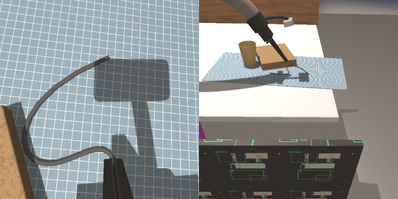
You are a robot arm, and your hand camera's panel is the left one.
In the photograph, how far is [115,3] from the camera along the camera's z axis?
0.814 ft

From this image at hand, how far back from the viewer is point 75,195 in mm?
202

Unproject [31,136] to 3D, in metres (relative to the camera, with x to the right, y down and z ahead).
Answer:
(-0.063, 0.034, 0.207)

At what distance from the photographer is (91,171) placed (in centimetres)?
20.8

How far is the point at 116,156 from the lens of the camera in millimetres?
213

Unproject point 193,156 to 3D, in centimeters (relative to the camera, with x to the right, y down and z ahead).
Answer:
(9.3, 5.6, 22.4)

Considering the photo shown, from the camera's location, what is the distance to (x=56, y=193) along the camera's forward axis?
0.655 ft

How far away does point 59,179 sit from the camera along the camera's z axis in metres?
0.202

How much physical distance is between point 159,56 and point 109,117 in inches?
3.48

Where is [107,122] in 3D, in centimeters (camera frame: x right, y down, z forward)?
(0.8, 2.2, 21.9)

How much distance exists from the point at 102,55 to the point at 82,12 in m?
0.055

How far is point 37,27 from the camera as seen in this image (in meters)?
0.229

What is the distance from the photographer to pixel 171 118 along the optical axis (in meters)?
0.229

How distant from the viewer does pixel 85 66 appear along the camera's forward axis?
0.731 ft
